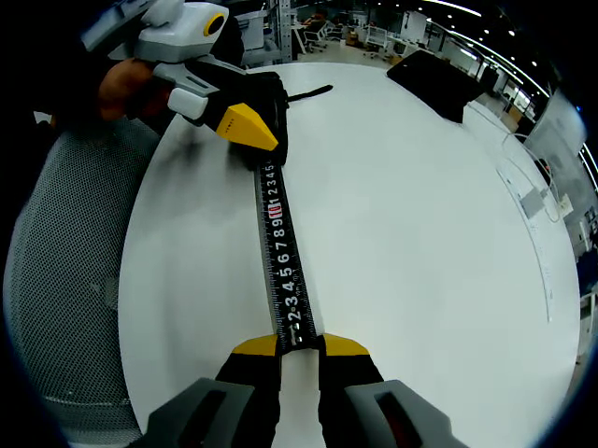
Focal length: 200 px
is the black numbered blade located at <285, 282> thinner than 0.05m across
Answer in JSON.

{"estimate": true}

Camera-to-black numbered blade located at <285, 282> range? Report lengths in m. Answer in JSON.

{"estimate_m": 0.118}

